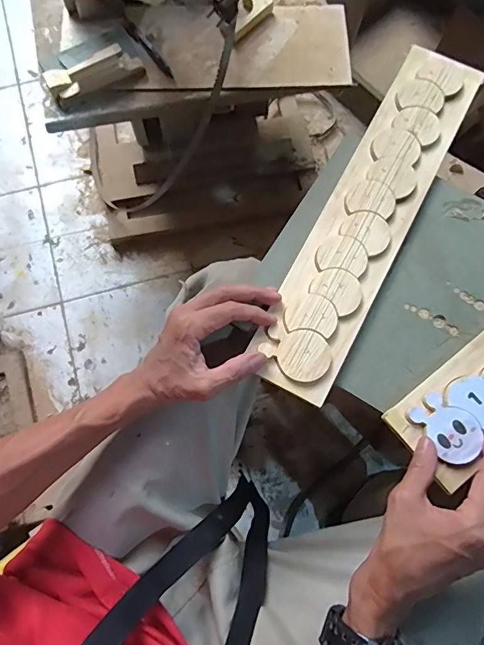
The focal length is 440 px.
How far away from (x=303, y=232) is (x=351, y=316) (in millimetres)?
99

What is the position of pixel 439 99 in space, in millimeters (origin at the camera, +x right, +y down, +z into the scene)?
(201, -226, 474)

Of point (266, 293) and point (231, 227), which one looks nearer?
point (266, 293)

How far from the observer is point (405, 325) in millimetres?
418

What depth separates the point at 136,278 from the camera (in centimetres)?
98.6

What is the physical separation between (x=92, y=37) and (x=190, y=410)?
62.4 cm

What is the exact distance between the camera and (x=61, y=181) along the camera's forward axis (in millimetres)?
1057

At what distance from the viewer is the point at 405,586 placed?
0.312 m

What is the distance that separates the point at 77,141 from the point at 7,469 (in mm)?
950

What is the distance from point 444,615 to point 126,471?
0.984 feet

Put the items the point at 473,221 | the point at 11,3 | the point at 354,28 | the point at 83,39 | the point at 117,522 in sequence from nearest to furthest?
the point at 117,522 < the point at 473,221 < the point at 83,39 < the point at 354,28 < the point at 11,3

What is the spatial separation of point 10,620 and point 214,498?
20.4 centimetres

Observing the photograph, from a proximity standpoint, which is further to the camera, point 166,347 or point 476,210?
point 476,210

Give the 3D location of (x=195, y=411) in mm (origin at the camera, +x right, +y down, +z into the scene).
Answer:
(-44, 84, 410)

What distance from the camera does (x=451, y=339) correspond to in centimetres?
41.2

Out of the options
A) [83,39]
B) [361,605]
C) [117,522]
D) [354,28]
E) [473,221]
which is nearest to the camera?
[361,605]

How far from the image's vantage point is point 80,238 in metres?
1.013

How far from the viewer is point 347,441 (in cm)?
89.7

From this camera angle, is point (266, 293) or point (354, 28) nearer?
point (266, 293)

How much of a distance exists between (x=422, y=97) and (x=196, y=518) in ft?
1.586

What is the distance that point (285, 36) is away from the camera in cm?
73.0

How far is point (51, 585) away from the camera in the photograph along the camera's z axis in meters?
0.374

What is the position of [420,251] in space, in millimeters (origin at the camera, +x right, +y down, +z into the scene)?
(172, -68, 440)
